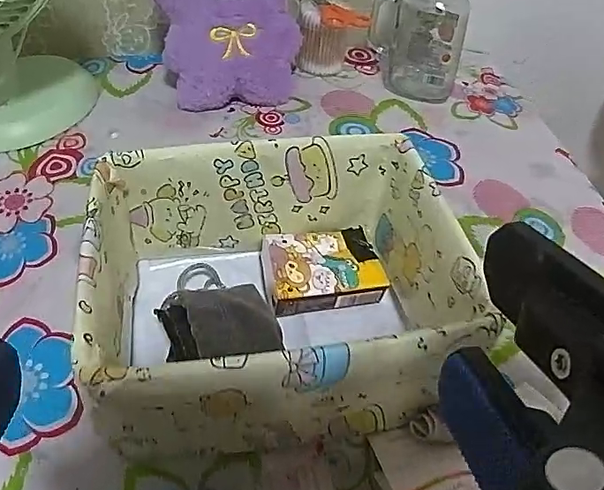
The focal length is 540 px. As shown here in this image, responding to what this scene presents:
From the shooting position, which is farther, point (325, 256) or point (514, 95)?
point (514, 95)

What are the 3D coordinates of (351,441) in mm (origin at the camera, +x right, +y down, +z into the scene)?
(30, 113, 298)

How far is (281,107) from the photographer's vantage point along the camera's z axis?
1.751 feet

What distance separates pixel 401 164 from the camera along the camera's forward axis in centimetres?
33.9

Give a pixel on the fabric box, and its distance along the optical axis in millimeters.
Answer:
[274, 395], 227 millimeters

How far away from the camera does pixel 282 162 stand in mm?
331

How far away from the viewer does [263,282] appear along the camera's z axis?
0.357 meters

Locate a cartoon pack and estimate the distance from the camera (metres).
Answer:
[323,272], 0.338 metres

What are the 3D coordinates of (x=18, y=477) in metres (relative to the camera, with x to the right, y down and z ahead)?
(-0.153, 0.135, 0.255)

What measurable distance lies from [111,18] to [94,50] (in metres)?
0.047

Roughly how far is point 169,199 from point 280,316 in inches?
3.98

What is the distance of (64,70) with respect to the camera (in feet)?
1.724

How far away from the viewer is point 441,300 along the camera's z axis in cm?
29.2

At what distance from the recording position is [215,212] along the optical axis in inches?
13.46

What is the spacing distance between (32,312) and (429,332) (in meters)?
0.258

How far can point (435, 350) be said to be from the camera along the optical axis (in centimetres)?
23.5

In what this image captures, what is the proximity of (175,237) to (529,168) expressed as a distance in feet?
1.136

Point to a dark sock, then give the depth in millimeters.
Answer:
[220,321], 290 millimeters

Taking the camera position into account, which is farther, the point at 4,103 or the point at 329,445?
the point at 4,103

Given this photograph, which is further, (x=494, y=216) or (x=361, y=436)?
(x=494, y=216)
